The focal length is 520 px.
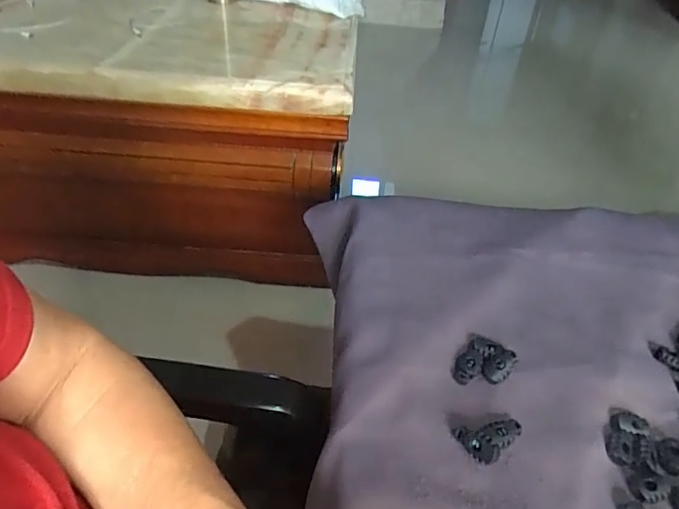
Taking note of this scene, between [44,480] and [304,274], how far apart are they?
0.900 m

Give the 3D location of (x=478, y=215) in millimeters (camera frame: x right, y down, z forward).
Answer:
(145, -41, 539)

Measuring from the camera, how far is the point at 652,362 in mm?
411

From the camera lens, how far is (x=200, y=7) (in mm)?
1175

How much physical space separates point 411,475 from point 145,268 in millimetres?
983

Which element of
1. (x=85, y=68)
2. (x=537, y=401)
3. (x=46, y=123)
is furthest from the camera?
(x=46, y=123)

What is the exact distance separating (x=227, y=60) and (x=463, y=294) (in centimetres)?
69.9

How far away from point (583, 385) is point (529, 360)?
4.0 centimetres

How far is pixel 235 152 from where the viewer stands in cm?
95.0

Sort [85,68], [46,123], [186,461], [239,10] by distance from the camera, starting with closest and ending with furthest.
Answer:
[186,461] → [85,68] → [46,123] → [239,10]

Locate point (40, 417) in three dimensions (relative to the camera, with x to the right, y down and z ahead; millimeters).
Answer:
(-164, 88, 295)

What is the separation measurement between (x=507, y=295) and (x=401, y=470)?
18.2 cm

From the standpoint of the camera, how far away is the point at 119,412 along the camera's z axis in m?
0.289

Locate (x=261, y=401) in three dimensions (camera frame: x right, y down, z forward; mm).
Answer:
(-58, 108, 393)

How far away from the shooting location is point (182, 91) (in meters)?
0.855

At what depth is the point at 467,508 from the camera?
1.033 feet

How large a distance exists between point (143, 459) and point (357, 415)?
14.1cm

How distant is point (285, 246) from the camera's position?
1.107m

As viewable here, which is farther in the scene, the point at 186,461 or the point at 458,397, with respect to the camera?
the point at 458,397

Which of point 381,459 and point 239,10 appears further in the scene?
point 239,10

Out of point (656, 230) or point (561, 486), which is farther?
point (656, 230)

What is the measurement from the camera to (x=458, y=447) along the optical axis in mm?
344

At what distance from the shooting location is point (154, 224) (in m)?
1.095
